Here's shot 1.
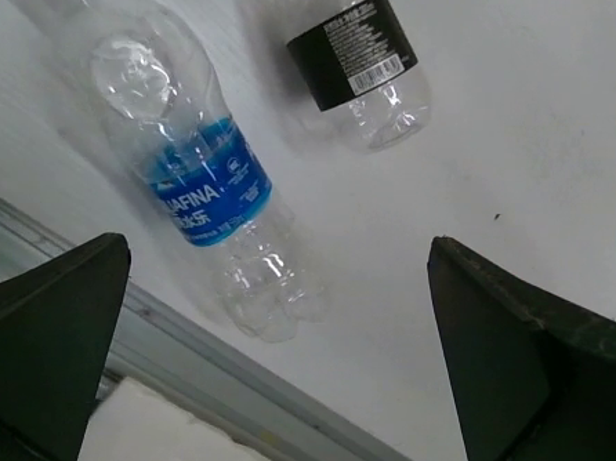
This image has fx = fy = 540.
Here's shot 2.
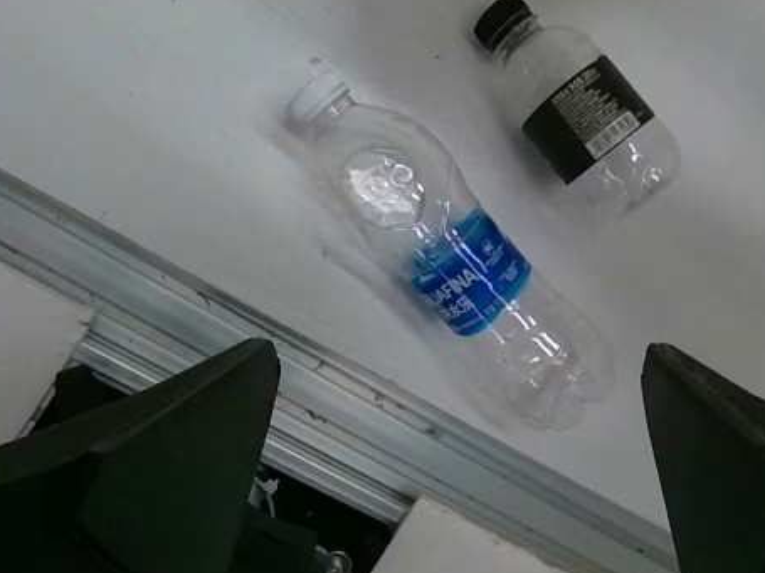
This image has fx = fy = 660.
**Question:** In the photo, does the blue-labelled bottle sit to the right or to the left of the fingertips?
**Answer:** Right.

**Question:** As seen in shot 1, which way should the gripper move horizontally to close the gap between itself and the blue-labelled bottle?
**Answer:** Left.

